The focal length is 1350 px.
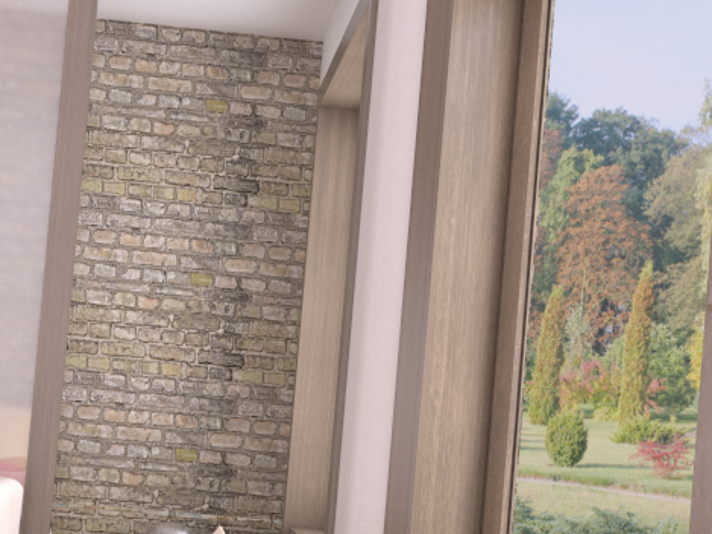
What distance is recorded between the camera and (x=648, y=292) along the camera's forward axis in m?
4.54

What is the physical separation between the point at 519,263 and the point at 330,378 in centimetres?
254

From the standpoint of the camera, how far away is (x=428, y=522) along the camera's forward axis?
4.62 m

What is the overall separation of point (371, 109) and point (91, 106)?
2.77 meters

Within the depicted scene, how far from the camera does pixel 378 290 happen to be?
15.9 ft

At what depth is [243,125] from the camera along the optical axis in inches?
306

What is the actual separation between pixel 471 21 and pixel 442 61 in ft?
0.65

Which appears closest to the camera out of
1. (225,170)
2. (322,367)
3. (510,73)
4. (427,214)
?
(427,214)

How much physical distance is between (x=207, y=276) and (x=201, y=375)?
56 centimetres

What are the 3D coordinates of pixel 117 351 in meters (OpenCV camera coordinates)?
(-1.35, 0.47, 7.53)

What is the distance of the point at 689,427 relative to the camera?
14.3ft

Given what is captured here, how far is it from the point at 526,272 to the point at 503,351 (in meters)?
0.29

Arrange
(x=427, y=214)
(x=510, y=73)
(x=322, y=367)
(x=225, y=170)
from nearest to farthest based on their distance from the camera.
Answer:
(x=427, y=214) < (x=510, y=73) < (x=322, y=367) < (x=225, y=170)

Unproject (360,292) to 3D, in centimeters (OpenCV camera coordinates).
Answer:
(2, 10, 517)

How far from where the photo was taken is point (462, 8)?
4806mm

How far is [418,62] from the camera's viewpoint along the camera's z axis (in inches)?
192

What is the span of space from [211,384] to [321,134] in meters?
1.53

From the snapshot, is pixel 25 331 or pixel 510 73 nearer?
pixel 25 331

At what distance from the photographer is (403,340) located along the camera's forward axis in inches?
185

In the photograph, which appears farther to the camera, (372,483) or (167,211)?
(167,211)

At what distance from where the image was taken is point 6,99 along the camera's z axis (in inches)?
189

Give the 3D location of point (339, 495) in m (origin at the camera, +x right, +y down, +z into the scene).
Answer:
(-0.06, 0.89, 5.19)
